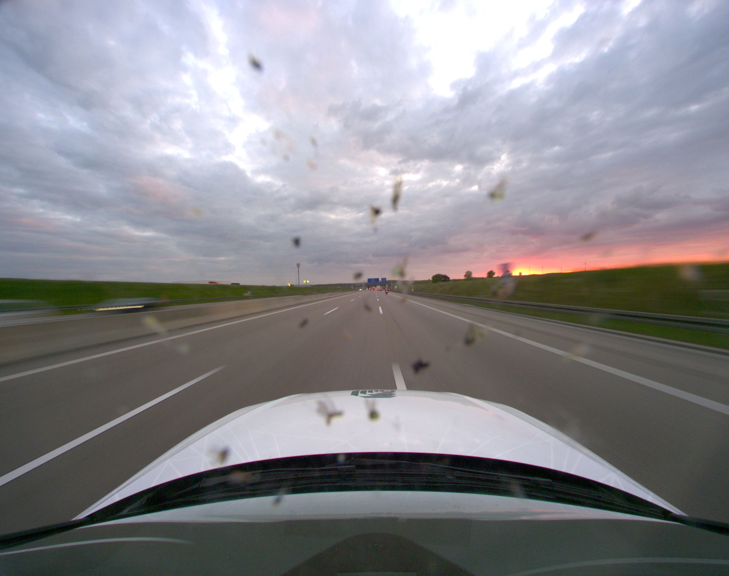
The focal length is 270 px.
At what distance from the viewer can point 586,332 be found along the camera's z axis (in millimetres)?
8908

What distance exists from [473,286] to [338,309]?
1896cm

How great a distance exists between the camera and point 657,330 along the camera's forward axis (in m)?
8.06

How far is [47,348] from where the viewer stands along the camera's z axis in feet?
21.7

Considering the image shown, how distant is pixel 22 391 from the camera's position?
169 inches

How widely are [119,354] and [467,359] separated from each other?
8327 mm

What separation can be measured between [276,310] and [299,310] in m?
2.01

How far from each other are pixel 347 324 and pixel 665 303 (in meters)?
12.0

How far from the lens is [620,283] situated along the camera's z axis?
12729 millimetres

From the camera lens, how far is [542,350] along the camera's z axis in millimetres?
6467

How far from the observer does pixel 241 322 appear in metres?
13.2

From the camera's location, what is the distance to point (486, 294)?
25.8m

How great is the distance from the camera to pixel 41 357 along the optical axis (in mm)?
6471

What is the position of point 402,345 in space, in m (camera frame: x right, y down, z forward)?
(0.87, 1.55, 7.26)

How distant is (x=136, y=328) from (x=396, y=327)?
9.08 meters

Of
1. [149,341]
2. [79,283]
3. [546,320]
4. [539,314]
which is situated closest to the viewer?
[149,341]

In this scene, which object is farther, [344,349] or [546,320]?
[546,320]

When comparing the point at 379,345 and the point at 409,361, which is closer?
the point at 409,361

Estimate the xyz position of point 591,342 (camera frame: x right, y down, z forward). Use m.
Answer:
(5.85, 1.47, 7.19)

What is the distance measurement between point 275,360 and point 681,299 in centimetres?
1379

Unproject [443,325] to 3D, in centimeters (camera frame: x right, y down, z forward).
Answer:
(303, 156, 1114)

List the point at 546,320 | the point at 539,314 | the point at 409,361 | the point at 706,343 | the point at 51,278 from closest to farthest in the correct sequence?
the point at 409,361, the point at 706,343, the point at 546,320, the point at 539,314, the point at 51,278

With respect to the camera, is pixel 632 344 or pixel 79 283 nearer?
pixel 632 344
